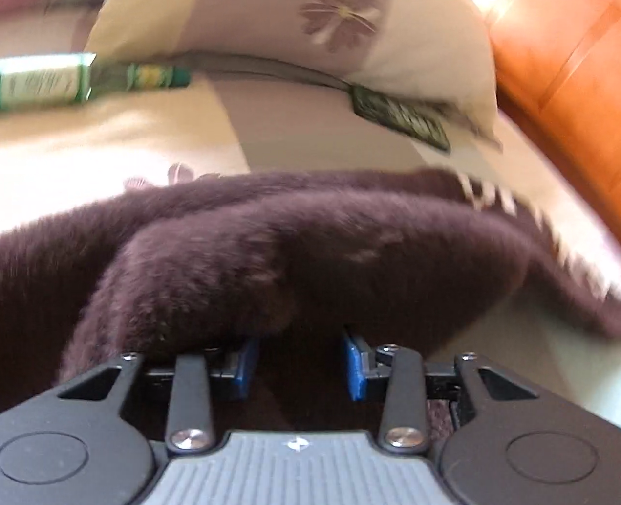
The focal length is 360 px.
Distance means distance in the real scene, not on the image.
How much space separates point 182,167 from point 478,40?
1.757ft

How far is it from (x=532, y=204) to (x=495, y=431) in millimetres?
545

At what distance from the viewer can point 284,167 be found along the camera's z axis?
314 millimetres

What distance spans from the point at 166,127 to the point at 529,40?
0.875 meters

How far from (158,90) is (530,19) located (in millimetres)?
891

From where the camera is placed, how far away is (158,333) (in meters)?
0.102

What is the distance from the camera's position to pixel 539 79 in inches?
26.48

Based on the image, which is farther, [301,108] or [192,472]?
[301,108]

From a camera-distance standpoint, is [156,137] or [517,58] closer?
[156,137]

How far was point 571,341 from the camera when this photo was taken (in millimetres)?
328

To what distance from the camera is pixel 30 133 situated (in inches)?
8.96

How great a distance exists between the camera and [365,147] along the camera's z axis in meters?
0.389

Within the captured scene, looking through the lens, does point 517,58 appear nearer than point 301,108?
No

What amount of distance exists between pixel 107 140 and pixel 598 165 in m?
0.876

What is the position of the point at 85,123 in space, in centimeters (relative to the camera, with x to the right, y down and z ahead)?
(-19.5, -11.2, 25.9)

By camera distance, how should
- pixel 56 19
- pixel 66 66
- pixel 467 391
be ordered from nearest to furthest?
pixel 467 391 → pixel 66 66 → pixel 56 19

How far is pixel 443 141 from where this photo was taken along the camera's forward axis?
484 millimetres

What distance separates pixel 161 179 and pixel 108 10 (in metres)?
0.230

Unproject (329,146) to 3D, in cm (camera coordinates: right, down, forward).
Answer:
(2.0, -10.8, 36.2)

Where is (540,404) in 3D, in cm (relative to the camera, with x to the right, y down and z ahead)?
(5.5, 3.6, 6.8)

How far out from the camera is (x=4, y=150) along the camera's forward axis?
0.678 feet

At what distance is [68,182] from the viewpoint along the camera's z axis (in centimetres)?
22.0

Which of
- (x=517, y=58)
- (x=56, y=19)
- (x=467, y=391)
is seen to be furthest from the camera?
(x=517, y=58)
